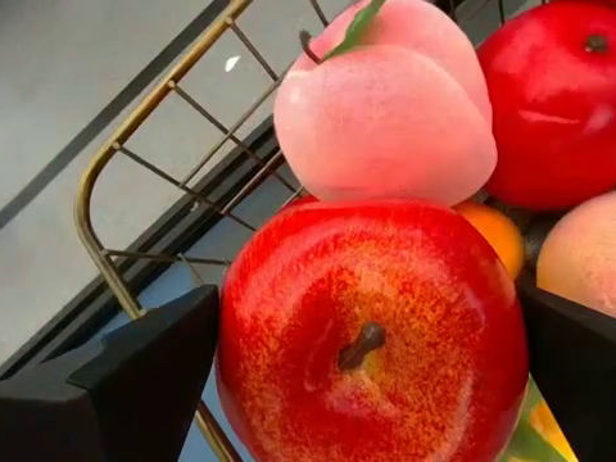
Of the two, the spot at column 562, row 348 and the spot at column 440, row 100, the farther is the spot at column 440, row 100.
Of the two, the red apple at column 368, row 339 and the spot at column 76, row 370, the farther is the red apple at column 368, row 339.
Of the two, the spot at column 37, row 68 and the spot at column 404, row 427, the farther is the spot at column 37, row 68.
The spot at column 184, row 309 is at a depth of 89 millimeters.
Relative to the camera, the spot at column 406, row 368 sits at a depth of 85 millimeters.
